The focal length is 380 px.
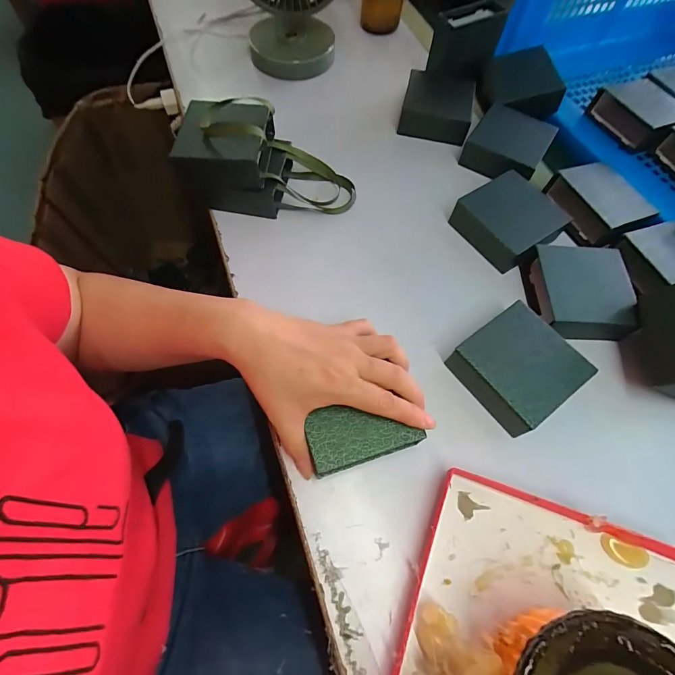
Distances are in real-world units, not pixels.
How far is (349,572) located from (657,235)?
0.462 metres

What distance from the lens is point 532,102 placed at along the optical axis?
515 millimetres

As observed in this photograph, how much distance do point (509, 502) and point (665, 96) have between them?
0.576 m

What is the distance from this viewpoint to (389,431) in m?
0.304

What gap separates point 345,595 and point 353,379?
0.162 metres

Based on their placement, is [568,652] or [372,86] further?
[372,86]

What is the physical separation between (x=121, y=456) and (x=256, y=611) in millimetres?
263

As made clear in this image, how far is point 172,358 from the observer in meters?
0.324

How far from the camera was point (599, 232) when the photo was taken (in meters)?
0.427

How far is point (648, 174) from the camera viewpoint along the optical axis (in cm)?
48.7

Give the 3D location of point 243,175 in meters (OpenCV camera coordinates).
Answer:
(-0.096, -0.164, 0.384)

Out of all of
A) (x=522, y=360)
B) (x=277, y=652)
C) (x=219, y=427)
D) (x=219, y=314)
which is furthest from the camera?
(x=219, y=427)

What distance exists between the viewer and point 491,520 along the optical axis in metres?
0.304

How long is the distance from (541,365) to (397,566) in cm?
20.9

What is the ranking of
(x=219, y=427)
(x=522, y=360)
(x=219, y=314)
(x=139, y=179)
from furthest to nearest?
(x=139, y=179) > (x=219, y=427) > (x=522, y=360) > (x=219, y=314)

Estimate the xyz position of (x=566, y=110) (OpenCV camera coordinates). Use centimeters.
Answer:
(33.6, -33.3, 55.4)

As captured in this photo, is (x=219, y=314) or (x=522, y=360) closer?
(x=219, y=314)

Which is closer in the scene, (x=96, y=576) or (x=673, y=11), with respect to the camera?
(x=96, y=576)

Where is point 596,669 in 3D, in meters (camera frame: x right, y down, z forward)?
(0.144, 0.185, 0.211)

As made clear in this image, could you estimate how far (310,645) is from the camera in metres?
0.401

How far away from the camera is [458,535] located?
0.981ft

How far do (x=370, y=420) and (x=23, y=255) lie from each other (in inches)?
11.31

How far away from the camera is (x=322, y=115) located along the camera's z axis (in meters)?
0.584
